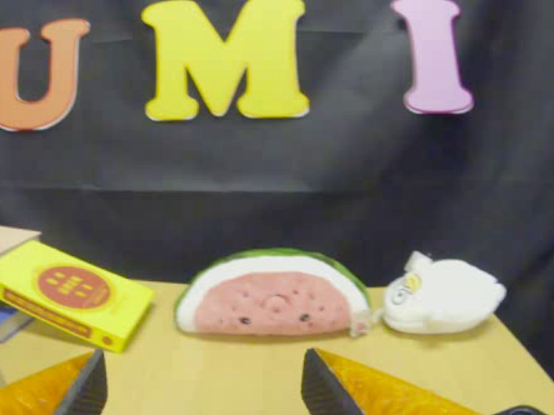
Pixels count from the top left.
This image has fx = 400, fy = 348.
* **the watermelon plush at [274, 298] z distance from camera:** 0.593 m
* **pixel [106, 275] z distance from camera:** 0.666 m
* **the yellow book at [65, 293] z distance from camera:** 0.569 m
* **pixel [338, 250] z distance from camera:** 0.919 m
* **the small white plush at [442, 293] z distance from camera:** 0.573 m
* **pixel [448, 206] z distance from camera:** 0.893 m
